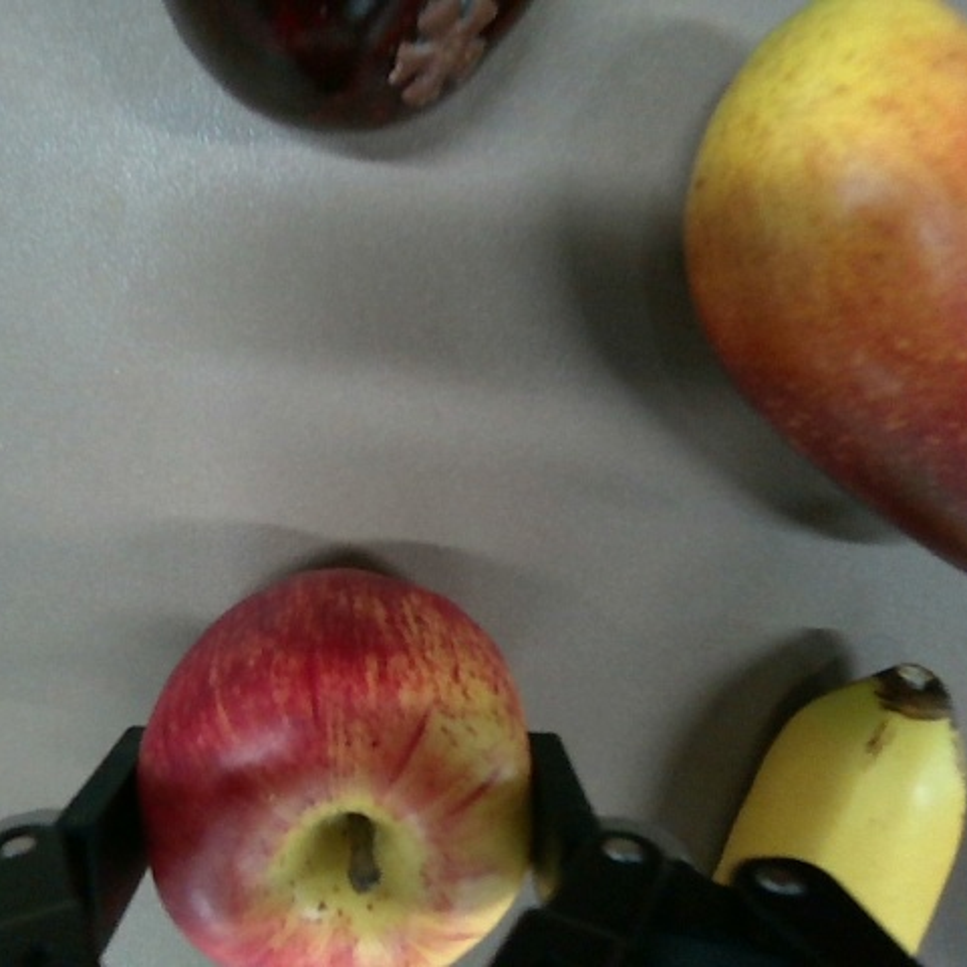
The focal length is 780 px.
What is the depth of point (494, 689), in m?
0.135
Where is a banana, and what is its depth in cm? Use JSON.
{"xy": [857, 794], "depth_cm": 16.1}
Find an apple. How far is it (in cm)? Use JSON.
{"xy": [333, 754], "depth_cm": 12.1}
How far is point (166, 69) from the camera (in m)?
0.147
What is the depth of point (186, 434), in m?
0.169
